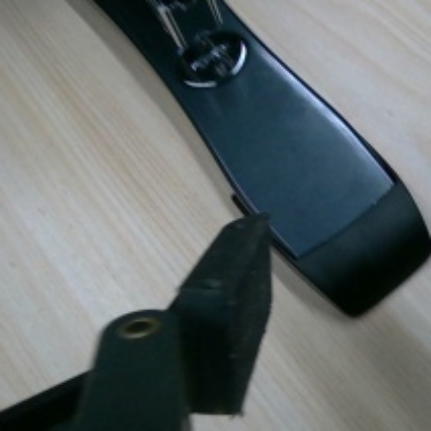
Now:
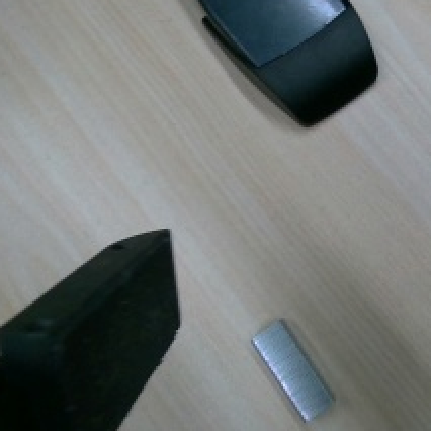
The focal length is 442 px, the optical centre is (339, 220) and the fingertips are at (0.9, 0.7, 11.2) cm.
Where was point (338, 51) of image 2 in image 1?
[387, 231]
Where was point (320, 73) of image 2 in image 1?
[368, 259]
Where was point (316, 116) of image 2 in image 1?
[363, 305]
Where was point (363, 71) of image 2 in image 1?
[414, 248]
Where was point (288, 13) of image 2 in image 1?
[329, 192]
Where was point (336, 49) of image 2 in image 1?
[385, 229]
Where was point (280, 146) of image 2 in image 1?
[325, 342]
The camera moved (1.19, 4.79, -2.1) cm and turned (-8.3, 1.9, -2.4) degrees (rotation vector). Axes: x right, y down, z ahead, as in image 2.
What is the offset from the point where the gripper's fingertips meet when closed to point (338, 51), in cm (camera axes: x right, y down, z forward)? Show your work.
Match in image 1: (387, 231)
Lens distortion: small
Without the rotation = (387, 231) rotated by (8.3, -1.9, 2.4) degrees = (373, 168)
Parallax in y = 168 - 51 = 117 px
Pixels from centre = 168 - 220 = -52 px
Depth = (focal length * move down - pixels from centre * move ahead) / parallax = (442 * 4.79 - (-52) * (-2.1)) / 117 = (2117.18 - 109.2) / 117 = 2007.98 / 117 = 17.2 cm
Right of the camera = (x - centre x) * depth / focal length = (338 - 339) * 17.2 / 442 = 0.0 cm
Down from the camera = (y - centre y) * depth / focal length = (51 - 220) * 17.2 / 442 = -6.6 cm
Offset = (right, down, depth) - fingertips = (0.0, -6.6, 17.2) - (0.9, 0.7, 11.2) = (-0.9, -7.3, 6.0) cm
Between the fingers? no
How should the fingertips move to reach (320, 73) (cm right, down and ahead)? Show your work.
Match in image 1: (368, 259)
Lens distortion: small
Without the rotation = (368, 259) rotated by (8.3, -1.9, 2.4) degrees = (353, 196)
Parallax in y = 196 - 73 = 123 px
Pixels from centre = 196 - 220 = -24 px
Depth = (focal length * move down - pixels from centre * move ahead) / parallax = (442 * 4.79 - (-24) * (-2.1)) / 123 = (2117.18 - 50.4) / 123 = 2066.78 / 123 = 16.8 cm
Right of the camera = (x - centre x) * depth / focal length = (320 - 339) * 16.8 / 442 = -0.7 cm
Down from the camera = (y - centre y) * depth / focal length = (73 - 220) * 16.8 / 442 = -5.6 cm
Offset = (right, down, depth) - fingertips = (-0.7, -5.6, 16.8) - (0.9, 0.7, 11.2) = (-1.6, -6.3, 5.6) cm
Between the fingers? no
